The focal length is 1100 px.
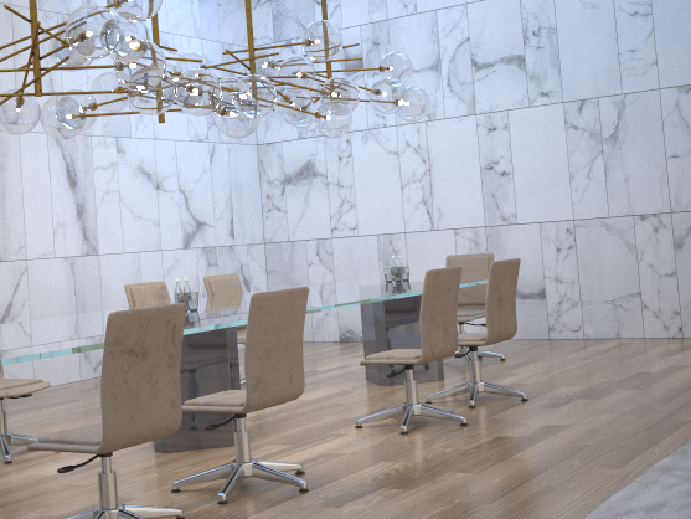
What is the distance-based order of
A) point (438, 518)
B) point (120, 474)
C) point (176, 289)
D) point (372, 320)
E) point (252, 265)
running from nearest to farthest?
point (438, 518)
point (120, 474)
point (176, 289)
point (372, 320)
point (252, 265)

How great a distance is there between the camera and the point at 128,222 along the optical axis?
11724mm

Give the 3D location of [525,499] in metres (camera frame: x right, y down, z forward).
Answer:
(0.80, 1.07, 5.09)

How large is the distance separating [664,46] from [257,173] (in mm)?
5146

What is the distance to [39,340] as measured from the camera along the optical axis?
5.32m

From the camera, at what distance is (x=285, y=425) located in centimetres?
752

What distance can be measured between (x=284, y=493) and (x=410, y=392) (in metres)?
1.92

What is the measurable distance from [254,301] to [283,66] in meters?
3.17

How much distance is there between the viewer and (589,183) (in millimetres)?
11708

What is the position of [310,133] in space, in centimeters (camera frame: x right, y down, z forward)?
(-43, -155, 1344)

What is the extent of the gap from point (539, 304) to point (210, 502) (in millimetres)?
7258

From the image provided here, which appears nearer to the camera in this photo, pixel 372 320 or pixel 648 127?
pixel 372 320

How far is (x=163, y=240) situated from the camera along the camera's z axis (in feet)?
40.0

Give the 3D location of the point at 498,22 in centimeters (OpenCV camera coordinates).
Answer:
(168, -260, 1212)

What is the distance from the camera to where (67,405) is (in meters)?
9.22

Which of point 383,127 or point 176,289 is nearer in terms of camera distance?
point 176,289

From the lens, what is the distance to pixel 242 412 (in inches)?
211

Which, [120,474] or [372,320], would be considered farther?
[372,320]

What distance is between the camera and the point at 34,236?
1055 centimetres

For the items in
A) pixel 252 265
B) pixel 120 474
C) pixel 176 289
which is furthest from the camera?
pixel 252 265

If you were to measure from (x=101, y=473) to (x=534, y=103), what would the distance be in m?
8.23

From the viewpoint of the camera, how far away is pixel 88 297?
11.2 metres

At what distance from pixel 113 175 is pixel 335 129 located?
4266 mm
